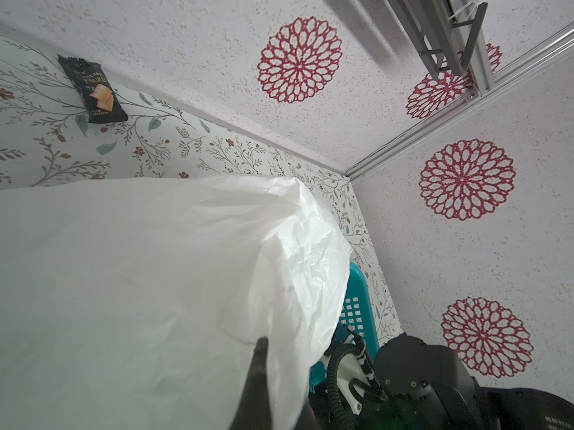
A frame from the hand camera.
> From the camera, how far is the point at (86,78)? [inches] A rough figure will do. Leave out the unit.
12
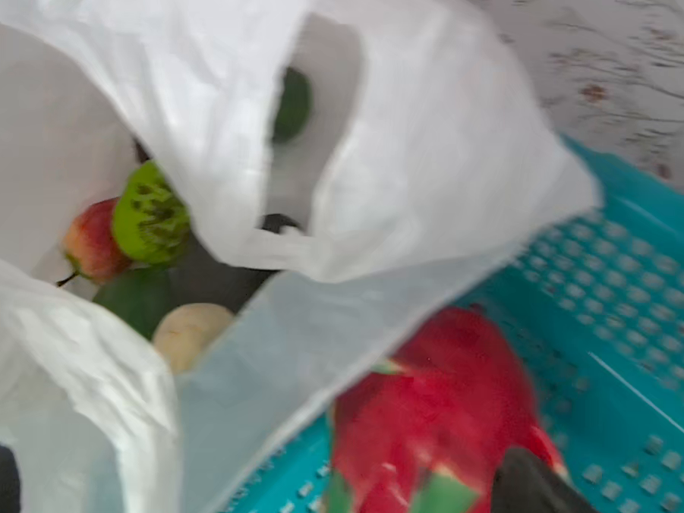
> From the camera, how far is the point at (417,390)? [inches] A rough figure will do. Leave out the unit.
9
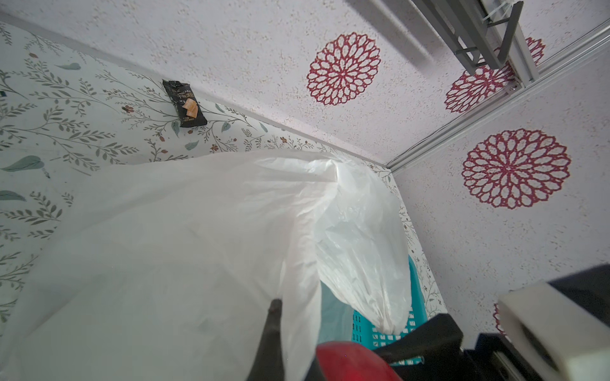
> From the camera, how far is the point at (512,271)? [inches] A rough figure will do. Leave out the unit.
23
